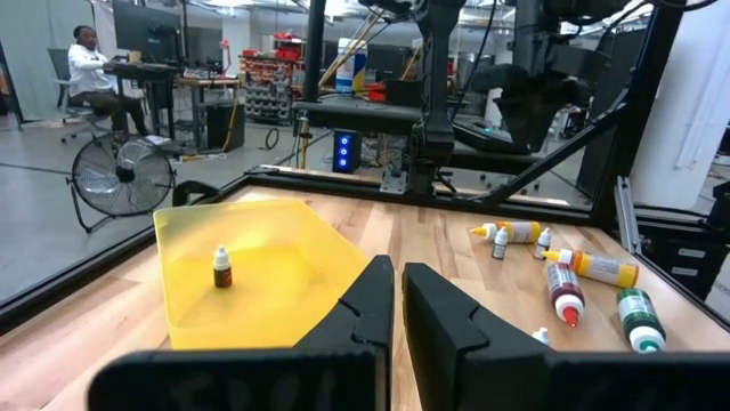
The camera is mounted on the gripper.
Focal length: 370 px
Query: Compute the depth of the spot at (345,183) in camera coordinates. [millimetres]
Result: 851 millimetres.
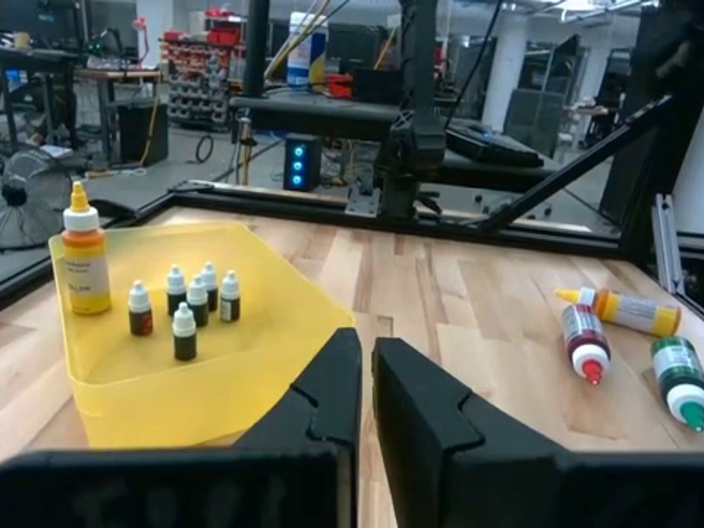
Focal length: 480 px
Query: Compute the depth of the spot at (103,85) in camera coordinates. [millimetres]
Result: 3774 millimetres.
